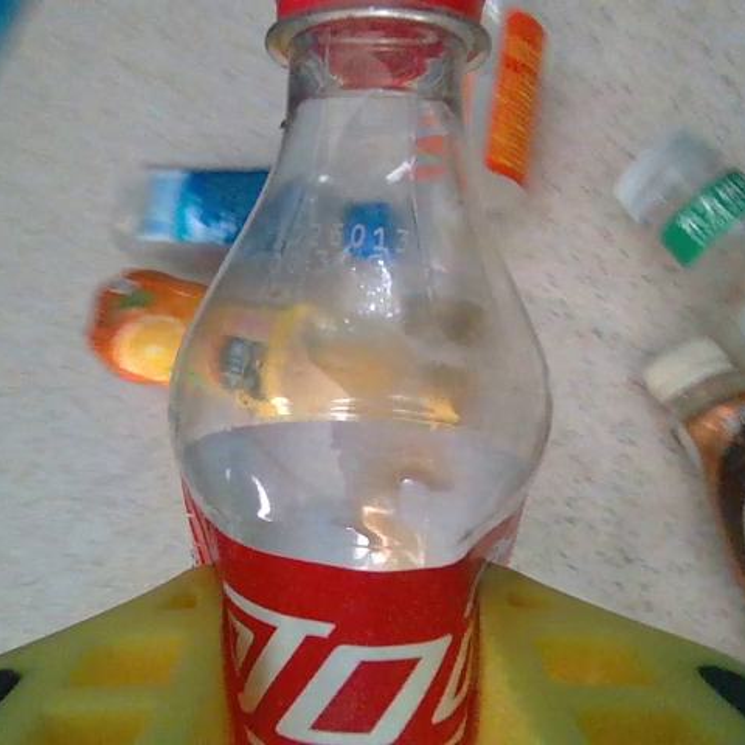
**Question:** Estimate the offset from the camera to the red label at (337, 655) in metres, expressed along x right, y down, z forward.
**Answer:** (-0.001, 0.031, 0.067)

